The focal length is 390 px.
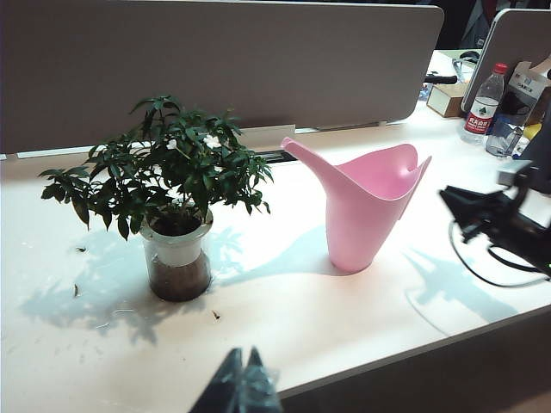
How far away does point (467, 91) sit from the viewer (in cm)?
127.6

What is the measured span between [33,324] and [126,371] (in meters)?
0.170

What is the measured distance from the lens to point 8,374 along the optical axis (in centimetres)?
52.0

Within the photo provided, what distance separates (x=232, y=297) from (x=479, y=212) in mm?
421

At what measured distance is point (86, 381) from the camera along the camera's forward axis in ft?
1.724

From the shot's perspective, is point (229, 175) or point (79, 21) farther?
point (79, 21)

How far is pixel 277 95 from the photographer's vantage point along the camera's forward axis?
3.405 feet

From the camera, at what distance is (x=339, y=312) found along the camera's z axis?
0.657 meters

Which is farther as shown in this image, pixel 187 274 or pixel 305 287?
pixel 305 287

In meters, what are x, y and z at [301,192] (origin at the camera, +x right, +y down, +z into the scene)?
(0.045, -0.036, 0.926)

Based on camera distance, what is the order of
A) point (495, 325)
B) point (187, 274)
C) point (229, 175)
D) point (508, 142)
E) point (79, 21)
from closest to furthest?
point (229, 175) < point (187, 274) < point (495, 325) < point (79, 21) < point (508, 142)

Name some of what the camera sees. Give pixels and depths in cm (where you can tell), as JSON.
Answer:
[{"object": "box", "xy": [448, 96], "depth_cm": 133.5}, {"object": "can", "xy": [370, 207], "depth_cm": 59.6}, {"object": "water bottle", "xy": [482, 103]}, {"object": "grey partition", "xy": [216, 60], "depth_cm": 92.0}, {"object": "plant", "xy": [176, 181], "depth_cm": 47.9}]

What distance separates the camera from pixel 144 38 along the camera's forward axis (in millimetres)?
836

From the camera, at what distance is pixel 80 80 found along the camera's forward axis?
85.0 centimetres

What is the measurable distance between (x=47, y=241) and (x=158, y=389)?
37.6 centimetres

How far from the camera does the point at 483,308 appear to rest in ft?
2.278

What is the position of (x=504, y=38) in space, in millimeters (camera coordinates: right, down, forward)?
(633, -485, 1123)

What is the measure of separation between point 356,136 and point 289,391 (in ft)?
2.698
